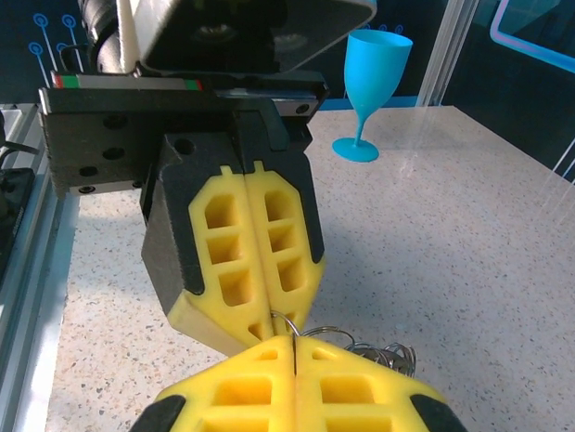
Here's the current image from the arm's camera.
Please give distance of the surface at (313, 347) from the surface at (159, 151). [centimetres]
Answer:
7.7cm
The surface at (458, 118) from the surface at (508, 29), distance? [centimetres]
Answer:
16.8cm
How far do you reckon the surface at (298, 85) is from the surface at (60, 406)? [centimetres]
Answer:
26.5cm
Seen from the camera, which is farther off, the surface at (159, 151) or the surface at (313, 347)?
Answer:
the surface at (159, 151)
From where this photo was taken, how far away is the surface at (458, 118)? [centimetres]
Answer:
72.7cm
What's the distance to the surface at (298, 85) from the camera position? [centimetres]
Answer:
14.5cm
